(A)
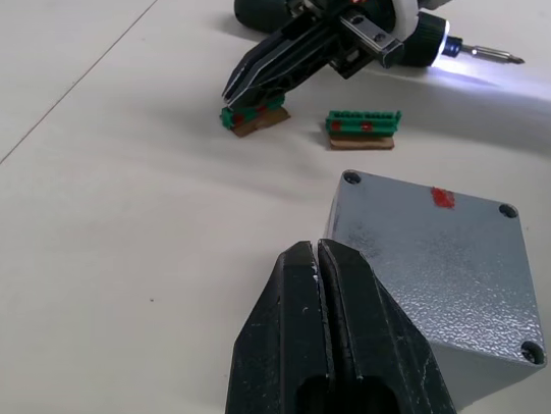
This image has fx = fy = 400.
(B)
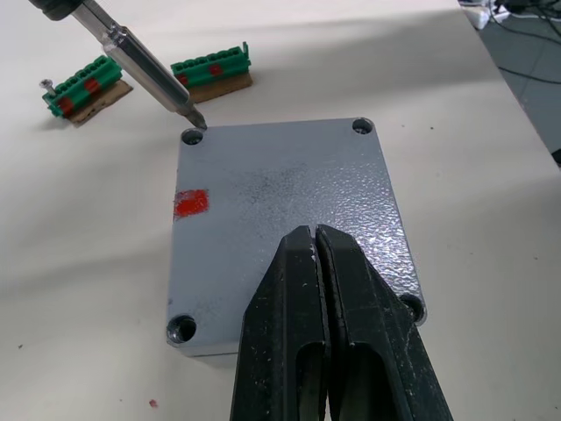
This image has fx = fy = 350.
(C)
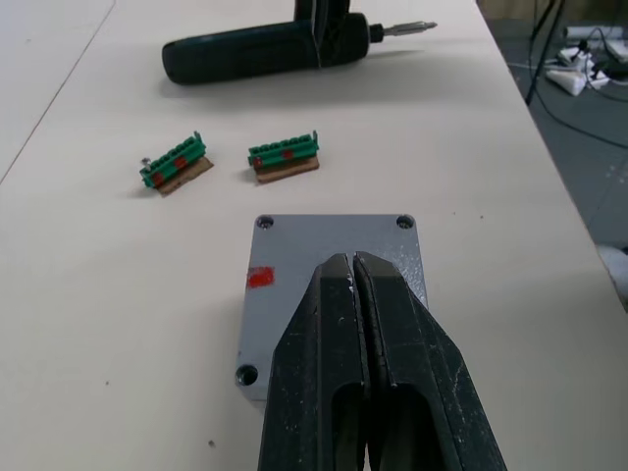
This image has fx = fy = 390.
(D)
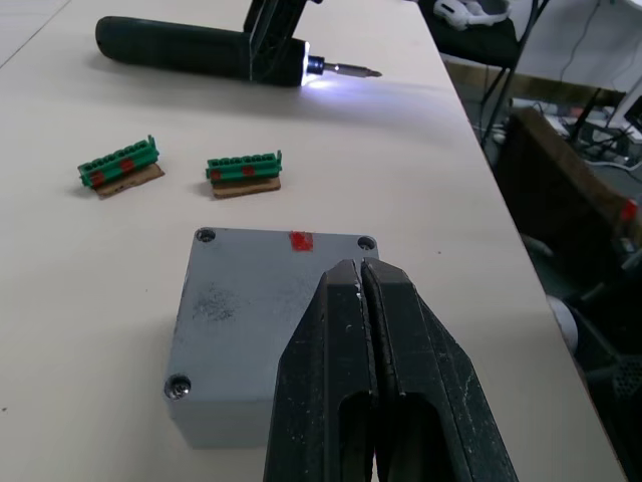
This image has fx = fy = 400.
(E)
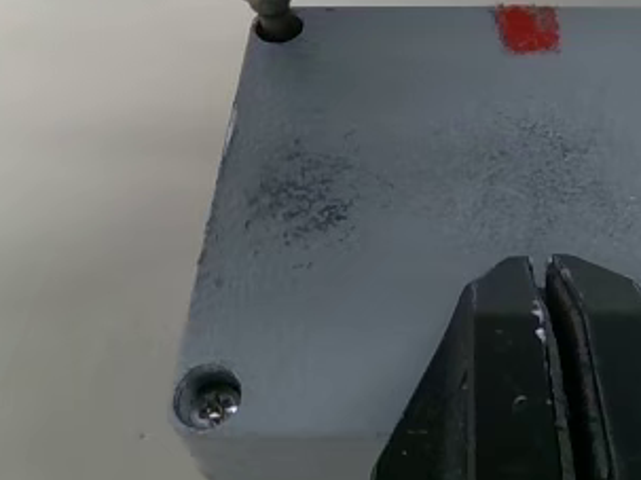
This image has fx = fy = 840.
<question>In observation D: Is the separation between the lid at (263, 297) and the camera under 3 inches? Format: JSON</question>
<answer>{"answer": false}</answer>
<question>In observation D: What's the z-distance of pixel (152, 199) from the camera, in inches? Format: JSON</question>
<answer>{"answer_in": 9.0}</answer>
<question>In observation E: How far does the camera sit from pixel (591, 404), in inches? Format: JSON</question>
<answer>{"answer_in": 2.6}</answer>
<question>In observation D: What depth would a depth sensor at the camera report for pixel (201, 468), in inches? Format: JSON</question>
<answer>{"answer_in": 5.6}</answer>
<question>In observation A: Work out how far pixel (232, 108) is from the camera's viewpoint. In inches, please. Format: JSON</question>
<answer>{"answer_in": 9.7}</answer>
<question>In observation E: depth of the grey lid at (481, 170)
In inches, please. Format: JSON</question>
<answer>{"answer_in": 4.3}</answer>
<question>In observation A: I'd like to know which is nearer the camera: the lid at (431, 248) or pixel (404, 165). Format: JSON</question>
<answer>{"answer": "lid at (431, 248)"}</answer>
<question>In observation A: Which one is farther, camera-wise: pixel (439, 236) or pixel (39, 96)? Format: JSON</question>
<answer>{"answer": "pixel (39, 96)"}</answer>
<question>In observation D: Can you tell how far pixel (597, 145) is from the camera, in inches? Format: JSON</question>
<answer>{"answer_in": 56.1}</answer>
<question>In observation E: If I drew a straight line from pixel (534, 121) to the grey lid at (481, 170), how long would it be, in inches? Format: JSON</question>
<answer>{"answer_in": 0.4}</answer>
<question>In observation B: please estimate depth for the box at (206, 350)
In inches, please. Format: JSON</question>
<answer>{"answer_in": 3.5}</answer>
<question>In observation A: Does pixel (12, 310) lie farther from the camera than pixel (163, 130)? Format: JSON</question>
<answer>{"answer": false}</answer>
